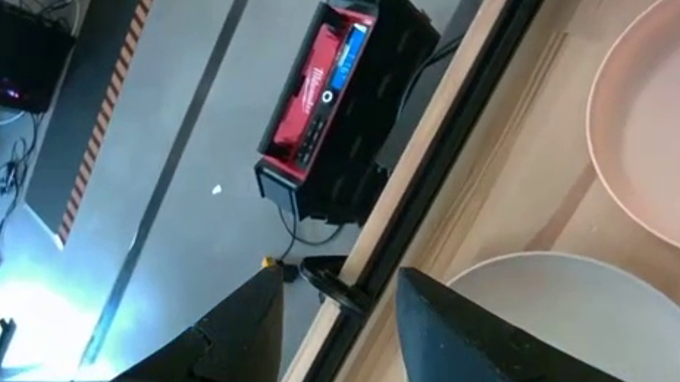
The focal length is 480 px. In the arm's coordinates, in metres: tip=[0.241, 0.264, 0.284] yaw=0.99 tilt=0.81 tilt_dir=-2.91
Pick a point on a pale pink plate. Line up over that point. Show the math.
Pale pink plate: at (679, 97)
Going straight down, the gripper lands at: (564, 289)
Error right in the picture ≈ 0.079 m
Error up in the picture ≈ 0.124 m
Picture right, in the arm's axes = (cos(yaw), sin(yaw)) = (cos(0.99), sin(0.99)) = (0.549, 0.836)
Picture up, in the arm's axes = (-sin(yaw), cos(yaw)) = (-0.836, 0.549)
Move = error right · picture right + error up · picture up = 0.079 · (0.549, 0.836) + 0.124 · (-0.836, 0.549) = (-0.060, 0.134) m
New position = tip + move = (0.241, 0.264) + (-0.060, 0.134) = (0.181, 0.398) m
Distance to move = √((-0.060)² + 0.134²) = 0.147 m
Lined up to begin with (within 0.02 m)? 0.147 ≥ 0.02, so no
